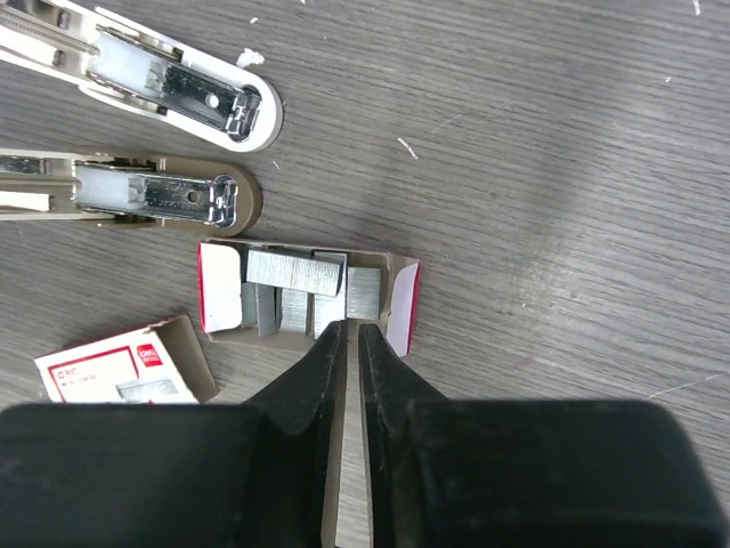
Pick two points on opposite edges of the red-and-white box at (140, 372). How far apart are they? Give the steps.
Physical size ~ 7.0 cm
Opposite edges: (50, 398), (203, 355)
Size in the image = sqrt((203 - 50)**2 + (398 - 355)**2) = 159 px
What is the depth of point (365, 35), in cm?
15.1
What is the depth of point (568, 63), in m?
0.143
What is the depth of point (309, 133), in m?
0.162
